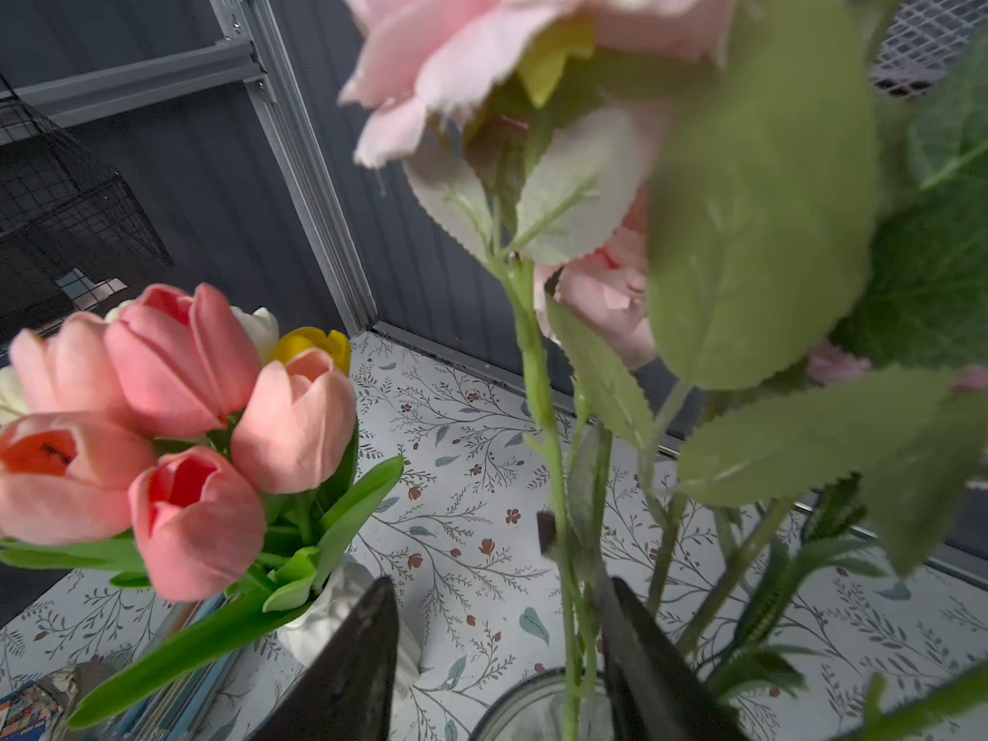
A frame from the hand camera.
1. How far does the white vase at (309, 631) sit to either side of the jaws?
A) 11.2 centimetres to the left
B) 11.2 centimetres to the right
A
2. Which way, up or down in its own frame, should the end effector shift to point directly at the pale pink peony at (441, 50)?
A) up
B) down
A
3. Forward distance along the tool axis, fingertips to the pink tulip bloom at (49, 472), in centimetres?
1.9 centimetres.
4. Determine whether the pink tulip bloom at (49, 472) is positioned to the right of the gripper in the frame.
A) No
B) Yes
A
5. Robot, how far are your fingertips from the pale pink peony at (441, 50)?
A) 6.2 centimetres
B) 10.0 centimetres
B
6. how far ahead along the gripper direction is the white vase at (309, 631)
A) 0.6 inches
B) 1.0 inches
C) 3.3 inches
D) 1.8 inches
C
